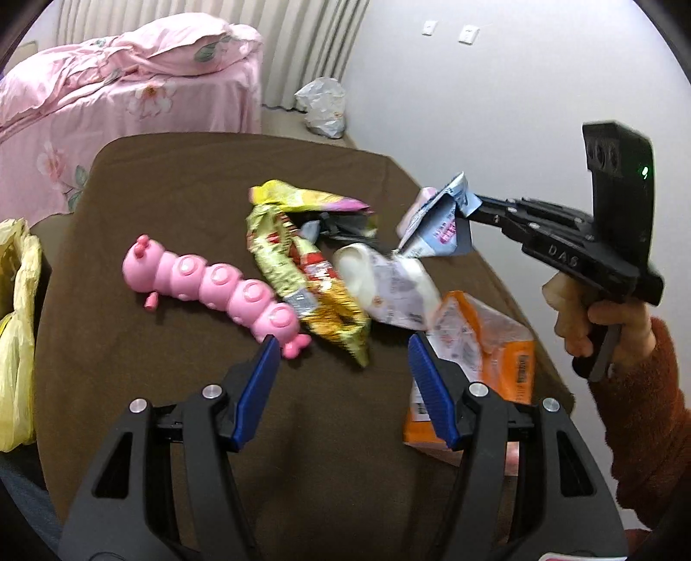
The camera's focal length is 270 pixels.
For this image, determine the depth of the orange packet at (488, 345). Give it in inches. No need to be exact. Roughly 9 inches.
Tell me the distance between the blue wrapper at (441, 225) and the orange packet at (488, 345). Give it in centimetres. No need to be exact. About 14 centimetres.
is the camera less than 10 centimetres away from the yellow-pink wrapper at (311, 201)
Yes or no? No
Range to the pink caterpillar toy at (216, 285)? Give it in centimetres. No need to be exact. Roughly 16 centimetres.
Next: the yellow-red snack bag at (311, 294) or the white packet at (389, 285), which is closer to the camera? Pretty sure it's the yellow-red snack bag.
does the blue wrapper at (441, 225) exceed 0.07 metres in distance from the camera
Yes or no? Yes
